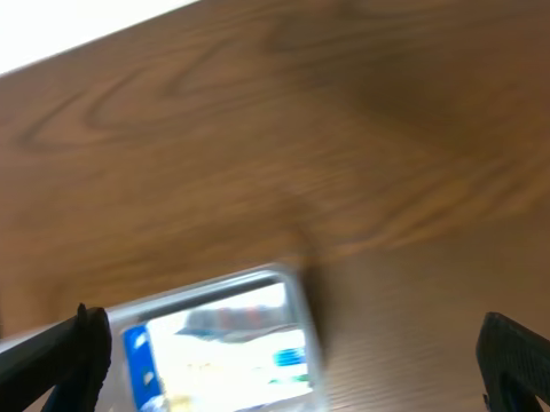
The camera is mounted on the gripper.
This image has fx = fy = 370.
<question>Find the distance between the spot at pixel x=136, y=327 and the camera. Reply in plain English.</question>
<answer>It's roughly 14.9 inches from the lens.</answer>
<question>Distance from camera to the spot at pixel x=55, y=131 minus distance to the spot at pixel x=384, y=166: what is it? Reply in plain English.</question>
<answer>Close to 3.7 inches.</answer>
<question>is the spot at pixel x=425, y=294 more distant from the lens than the spot at pixel x=93, y=102
Yes or no?</question>
<answer>No</answer>
<question>What's the depth to the spot at pixel x=425, y=37? Reply in plain English.</question>
<answer>Roughly 15.4 inches.</answer>
